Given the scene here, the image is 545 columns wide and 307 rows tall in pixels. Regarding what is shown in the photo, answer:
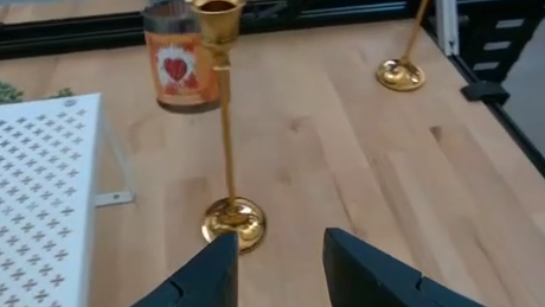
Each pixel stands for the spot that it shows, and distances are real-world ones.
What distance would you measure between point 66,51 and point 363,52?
1.487ft

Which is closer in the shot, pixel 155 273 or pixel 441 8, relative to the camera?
pixel 155 273

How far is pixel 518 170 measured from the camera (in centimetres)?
45.0

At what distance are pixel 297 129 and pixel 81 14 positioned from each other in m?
0.439

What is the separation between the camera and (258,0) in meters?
0.654

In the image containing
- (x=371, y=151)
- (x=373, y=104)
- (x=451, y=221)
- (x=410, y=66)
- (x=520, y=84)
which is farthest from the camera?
(x=520, y=84)

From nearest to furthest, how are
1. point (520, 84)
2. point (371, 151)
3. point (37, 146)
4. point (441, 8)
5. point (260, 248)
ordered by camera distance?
1. point (37, 146)
2. point (260, 248)
3. point (371, 151)
4. point (441, 8)
5. point (520, 84)

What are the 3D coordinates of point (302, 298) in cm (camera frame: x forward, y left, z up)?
(33.9, -2.6, -13.0)

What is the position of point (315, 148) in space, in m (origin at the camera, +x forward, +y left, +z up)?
(0.463, -0.050, 0.005)

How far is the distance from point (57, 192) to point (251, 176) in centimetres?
22.3

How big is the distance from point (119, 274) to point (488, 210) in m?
0.378

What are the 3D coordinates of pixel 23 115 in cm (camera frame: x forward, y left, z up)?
(28.9, 19.8, 3.0)

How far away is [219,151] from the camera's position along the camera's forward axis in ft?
1.490

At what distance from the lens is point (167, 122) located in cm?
48.4

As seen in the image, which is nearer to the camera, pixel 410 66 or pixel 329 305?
pixel 329 305

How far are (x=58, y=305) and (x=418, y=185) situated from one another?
1.200 feet

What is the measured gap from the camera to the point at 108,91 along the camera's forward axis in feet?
1.703

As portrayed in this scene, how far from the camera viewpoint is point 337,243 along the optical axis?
9.5 cm

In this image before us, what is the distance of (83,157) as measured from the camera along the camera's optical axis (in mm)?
264

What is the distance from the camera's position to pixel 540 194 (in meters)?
0.428

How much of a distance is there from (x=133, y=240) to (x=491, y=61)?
0.719m

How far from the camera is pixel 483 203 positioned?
0.418m
